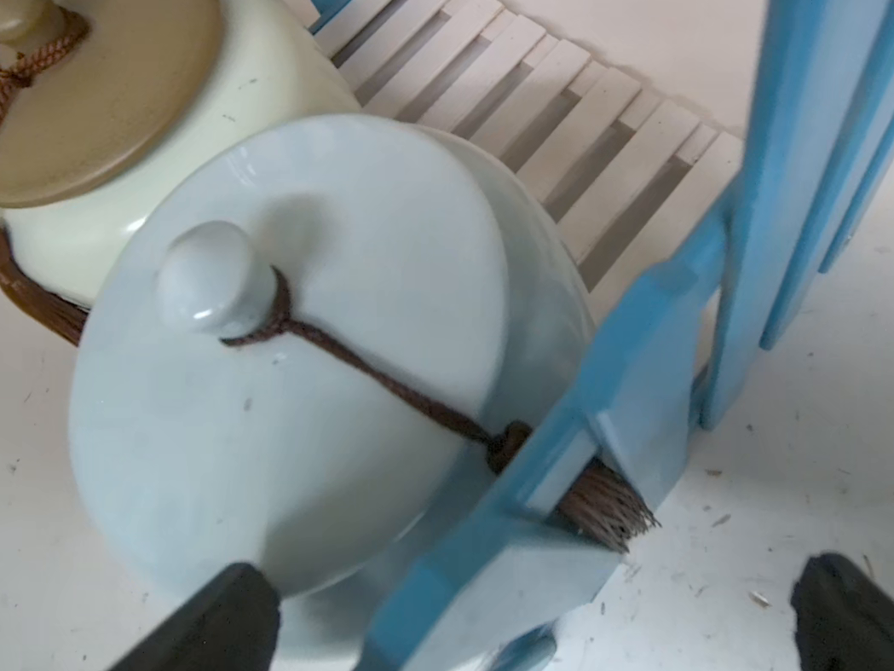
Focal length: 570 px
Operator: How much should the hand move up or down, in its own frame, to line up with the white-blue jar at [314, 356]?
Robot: up 2.1 centimetres
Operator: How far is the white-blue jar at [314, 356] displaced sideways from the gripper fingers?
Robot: left 4.4 centimetres
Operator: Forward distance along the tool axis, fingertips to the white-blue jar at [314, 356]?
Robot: 3.4 centimetres
